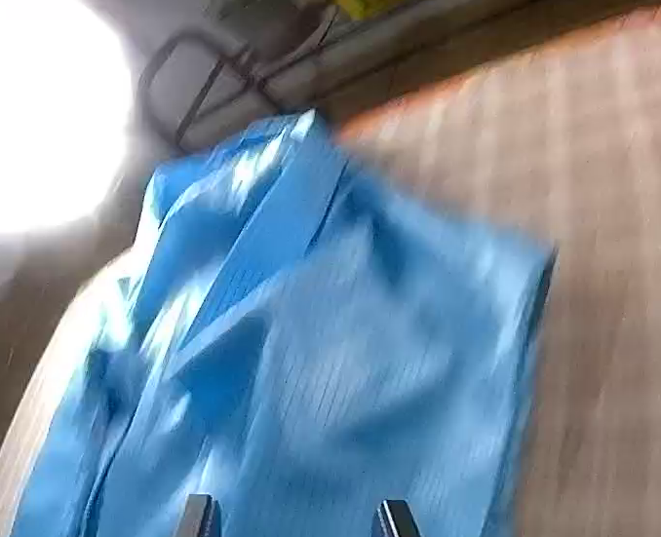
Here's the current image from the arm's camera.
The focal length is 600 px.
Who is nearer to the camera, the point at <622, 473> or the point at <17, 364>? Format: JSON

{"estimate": "point at <622, 473>"}

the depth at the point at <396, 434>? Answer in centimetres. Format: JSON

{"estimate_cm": 25.9}

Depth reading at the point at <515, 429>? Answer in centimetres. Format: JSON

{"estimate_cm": 22.9}

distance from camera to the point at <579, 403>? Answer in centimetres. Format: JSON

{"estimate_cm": 22.4}

